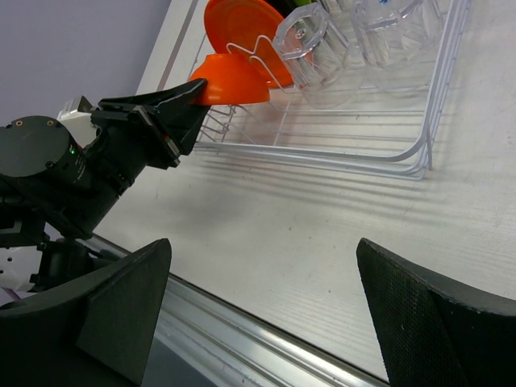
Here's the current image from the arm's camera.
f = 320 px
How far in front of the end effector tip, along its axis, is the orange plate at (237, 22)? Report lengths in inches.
14.0

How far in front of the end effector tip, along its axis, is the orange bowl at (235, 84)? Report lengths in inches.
10.1

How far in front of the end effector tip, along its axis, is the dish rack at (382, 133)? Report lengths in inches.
8.0

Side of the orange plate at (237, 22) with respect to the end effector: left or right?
left

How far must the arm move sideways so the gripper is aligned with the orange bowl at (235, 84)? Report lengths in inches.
left 1.3

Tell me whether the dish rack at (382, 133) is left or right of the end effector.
right

